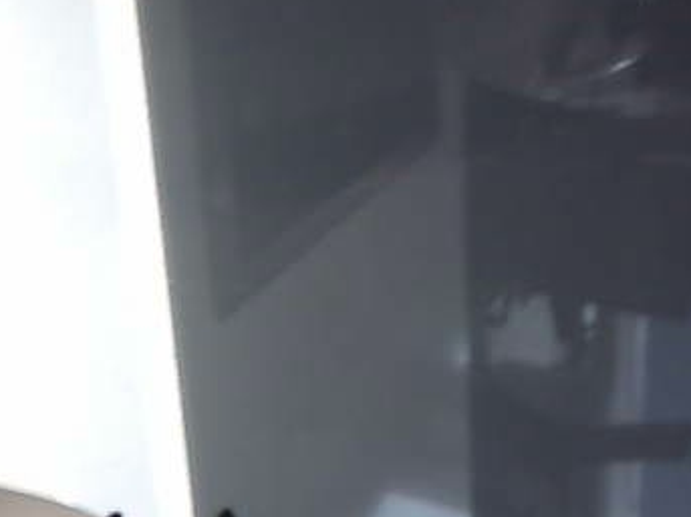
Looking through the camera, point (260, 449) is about 385 mm away.
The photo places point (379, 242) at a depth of 323 mm.
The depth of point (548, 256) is 303 mm.
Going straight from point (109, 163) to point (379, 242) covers 103 mm.
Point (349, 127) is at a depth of 308 mm.
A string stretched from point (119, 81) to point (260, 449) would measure 163 mm.
